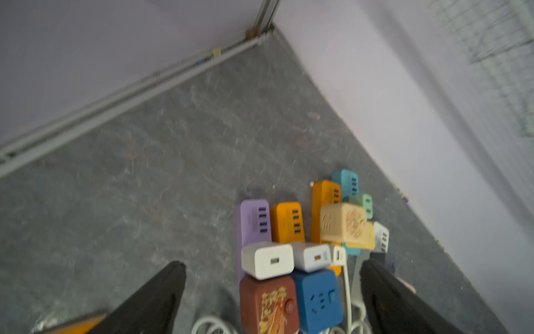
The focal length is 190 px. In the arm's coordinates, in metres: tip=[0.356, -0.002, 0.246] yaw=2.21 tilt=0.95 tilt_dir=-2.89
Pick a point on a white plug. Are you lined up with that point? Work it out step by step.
White plug: at (267, 260)
Spot straight below the gripper: (199, 254)
Offset right in the picture ≈ 0.067 m
Offset up in the picture ≈ -0.005 m
Picture right, in the arm's axes = (cos(yaw), sin(yaw)) = (cos(2.21), sin(2.21)) = (-0.597, 0.803)
Picture up, in the arm's axes = (-sin(yaw), cos(yaw)) = (-0.803, -0.597)
Move = offset right * picture right + offset up * picture up = 0.067 * (-0.597, 0.803) + (-0.005) * (-0.803, -0.597) = (-0.036, 0.057) m
Goal = tip + move = (0.356, -0.002) + (-0.036, 0.057) = (0.320, 0.055) m
Length of the move = sqrt((-0.036)^2 + 0.057^2) = 0.067 m
Lined up (within 0.02 m)? 0.067 >= 0.02, so no
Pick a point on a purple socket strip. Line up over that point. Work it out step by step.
Purple socket strip: at (253, 220)
Spot straight below the gripper: (199, 254)
Offset right in the picture ≈ 0.071 m
Offset up in the picture ≈ 0.046 m
Picture right, in the arm's axes = (cos(yaw), sin(yaw)) = (cos(2.21), sin(2.21)) = (-0.597, 0.803)
Picture up, in the arm's axes = (-sin(yaw), cos(yaw)) = (-0.803, -0.597)
Move = offset right * picture right + offset up * picture up = 0.071 * (-0.597, 0.803) + 0.046 * (-0.803, -0.597) = (-0.079, 0.030) m
Goal = tip + move = (0.356, -0.002) + (-0.079, 0.030) = (0.277, 0.028) m
Length of the move = sqrt((-0.079)^2 + 0.030^2) = 0.085 m
Lined up before moving (within 0.02 m)? 0.085 >= 0.02, so no
